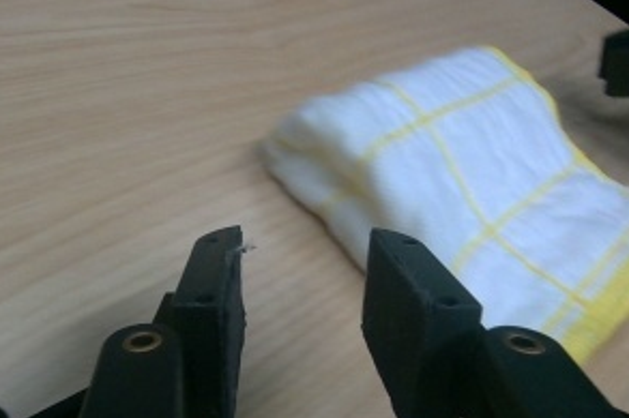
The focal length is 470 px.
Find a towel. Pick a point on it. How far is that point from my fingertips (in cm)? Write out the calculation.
Where the fingertips would meet: pixel (301, 284), depth ~ 11.4 cm
Towel: pixel (434, 155), depth ~ 16.1 cm
Forward = object depth - fingertip depth = 16.1 - 11.4 = 4.7 cm
Right of the fingertips ~ 5.0 cm
Down from the fingertips ~ -4.1 cm
Distance = sqrt(forward**2 + right**2 + down**2) = sqrt(4.7**2 + 5.0**2 + (-4.1)**2) = 8.0 cm
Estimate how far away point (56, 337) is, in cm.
12.3
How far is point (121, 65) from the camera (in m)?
0.192
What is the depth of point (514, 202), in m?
0.174
